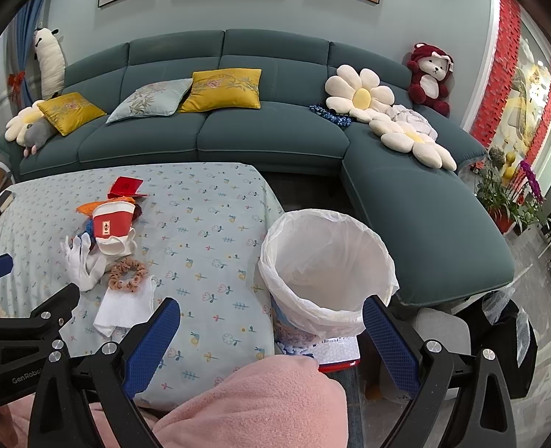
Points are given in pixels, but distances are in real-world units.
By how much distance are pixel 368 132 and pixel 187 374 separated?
124.1 cm

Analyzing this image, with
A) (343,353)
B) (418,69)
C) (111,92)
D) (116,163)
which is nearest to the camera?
(343,353)

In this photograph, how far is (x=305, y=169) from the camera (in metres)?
1.09

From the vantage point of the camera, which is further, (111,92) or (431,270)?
(111,92)

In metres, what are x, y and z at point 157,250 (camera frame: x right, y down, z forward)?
(-0.225, 0.047, 0.391)

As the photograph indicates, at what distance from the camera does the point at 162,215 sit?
0.46 metres

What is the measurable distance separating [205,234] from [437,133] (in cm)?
158.5

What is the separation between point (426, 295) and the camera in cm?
51.3

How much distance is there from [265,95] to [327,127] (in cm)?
50.5

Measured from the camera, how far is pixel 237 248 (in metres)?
0.42

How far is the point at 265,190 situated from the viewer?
0.58m

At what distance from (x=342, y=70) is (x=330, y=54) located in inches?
7.04

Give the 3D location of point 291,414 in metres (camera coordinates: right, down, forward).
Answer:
(0.015, 0.167, 0.149)

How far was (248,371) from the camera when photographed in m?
0.22

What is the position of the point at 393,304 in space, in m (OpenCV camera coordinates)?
(0.347, 0.231, 0.575)

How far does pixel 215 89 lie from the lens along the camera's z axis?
1.02 m

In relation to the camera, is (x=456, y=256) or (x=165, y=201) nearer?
(x=165, y=201)

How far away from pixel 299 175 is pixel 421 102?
1.19 m

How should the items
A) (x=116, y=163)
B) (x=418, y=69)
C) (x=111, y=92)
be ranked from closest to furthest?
1. (x=116, y=163)
2. (x=111, y=92)
3. (x=418, y=69)

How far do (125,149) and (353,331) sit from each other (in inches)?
44.93

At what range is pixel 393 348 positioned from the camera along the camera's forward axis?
0.252 feet

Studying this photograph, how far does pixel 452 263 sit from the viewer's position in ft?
1.73

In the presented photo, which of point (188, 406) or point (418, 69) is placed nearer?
point (188, 406)
